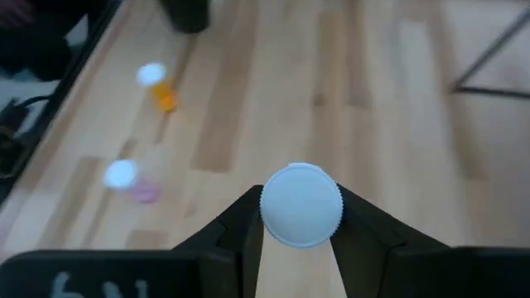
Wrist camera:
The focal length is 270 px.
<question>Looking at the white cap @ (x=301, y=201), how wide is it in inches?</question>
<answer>1.0</answer>
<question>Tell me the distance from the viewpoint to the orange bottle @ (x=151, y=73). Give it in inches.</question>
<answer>11.5</answer>
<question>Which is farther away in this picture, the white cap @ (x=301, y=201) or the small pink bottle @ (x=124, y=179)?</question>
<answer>small pink bottle</answer>
